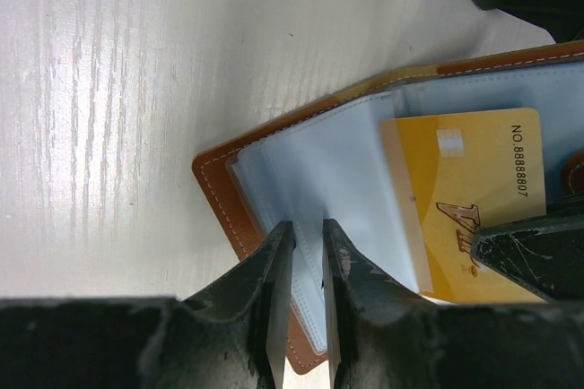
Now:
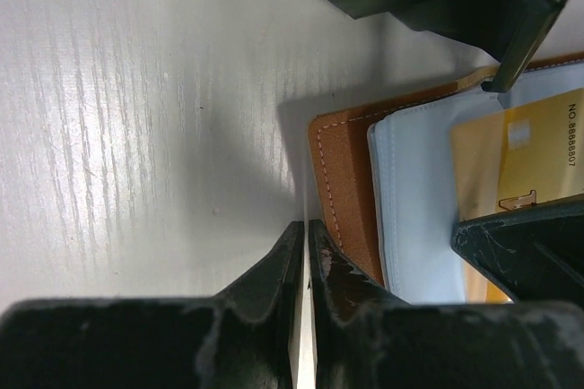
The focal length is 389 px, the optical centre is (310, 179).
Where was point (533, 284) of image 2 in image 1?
moved
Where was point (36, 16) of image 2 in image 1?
out of view
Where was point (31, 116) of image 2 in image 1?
[135, 14]
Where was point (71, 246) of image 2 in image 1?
[143, 151]
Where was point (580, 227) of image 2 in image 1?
moved
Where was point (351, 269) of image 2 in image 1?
on the gripper
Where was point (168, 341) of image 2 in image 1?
on the gripper
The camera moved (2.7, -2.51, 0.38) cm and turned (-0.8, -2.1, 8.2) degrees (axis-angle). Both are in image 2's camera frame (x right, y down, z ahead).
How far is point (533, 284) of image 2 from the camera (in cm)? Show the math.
In image 1: it moved, so can't triangulate
Estimated depth ≈ 12.0 cm
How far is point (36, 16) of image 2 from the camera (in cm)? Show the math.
In image 1: out of view, so can't triangulate
Estimated depth ≈ 10.6 cm
